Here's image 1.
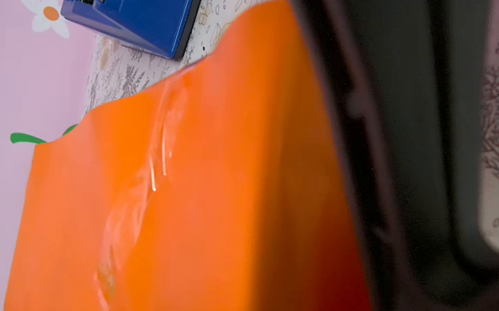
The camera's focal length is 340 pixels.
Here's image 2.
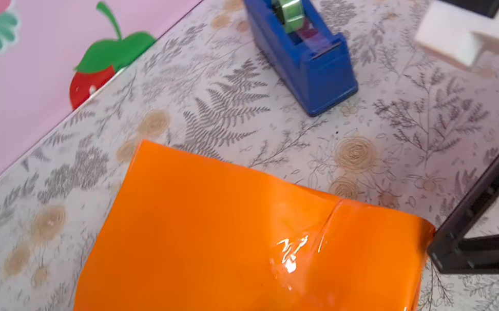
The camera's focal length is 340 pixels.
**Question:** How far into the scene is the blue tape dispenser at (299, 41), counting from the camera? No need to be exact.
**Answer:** The camera is 35 cm from the blue tape dispenser at (299, 41).

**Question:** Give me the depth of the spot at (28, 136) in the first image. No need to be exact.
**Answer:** The camera is 50 cm from the spot at (28, 136) in the first image.

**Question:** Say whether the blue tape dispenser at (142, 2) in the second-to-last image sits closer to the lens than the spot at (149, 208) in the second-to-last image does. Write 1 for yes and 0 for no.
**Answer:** 0

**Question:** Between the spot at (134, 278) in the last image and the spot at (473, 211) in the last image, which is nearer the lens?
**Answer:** the spot at (473, 211) in the last image

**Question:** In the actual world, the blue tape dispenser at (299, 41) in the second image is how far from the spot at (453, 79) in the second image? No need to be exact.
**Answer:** 16 cm or so.

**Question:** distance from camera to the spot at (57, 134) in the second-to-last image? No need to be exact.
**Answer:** I'd estimate 52 cm.

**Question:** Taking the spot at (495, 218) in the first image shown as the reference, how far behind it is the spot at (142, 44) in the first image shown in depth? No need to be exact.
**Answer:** Approximately 20 cm.

